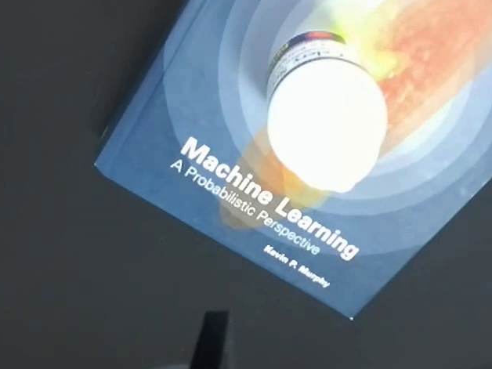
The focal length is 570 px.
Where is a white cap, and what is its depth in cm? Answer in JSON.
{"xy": [327, 124], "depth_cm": 24.3}
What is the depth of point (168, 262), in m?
0.443
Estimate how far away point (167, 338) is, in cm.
48.7
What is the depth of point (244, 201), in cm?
36.7
